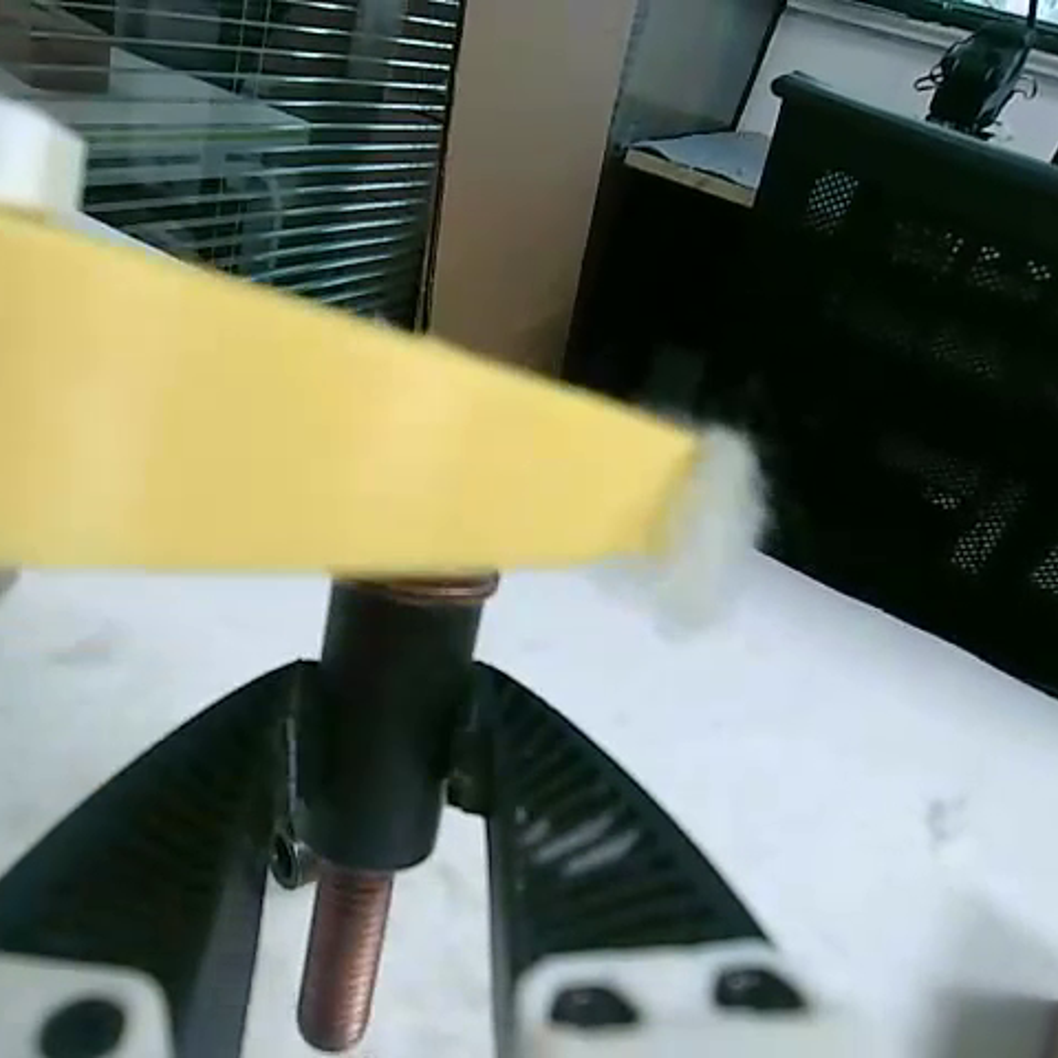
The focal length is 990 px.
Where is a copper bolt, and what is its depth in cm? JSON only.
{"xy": [344, 970], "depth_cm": 13.7}
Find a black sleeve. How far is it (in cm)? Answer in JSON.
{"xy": [382, 752], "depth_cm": 12.5}
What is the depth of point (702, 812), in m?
0.308
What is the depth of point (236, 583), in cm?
34.9
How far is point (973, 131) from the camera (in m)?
0.978
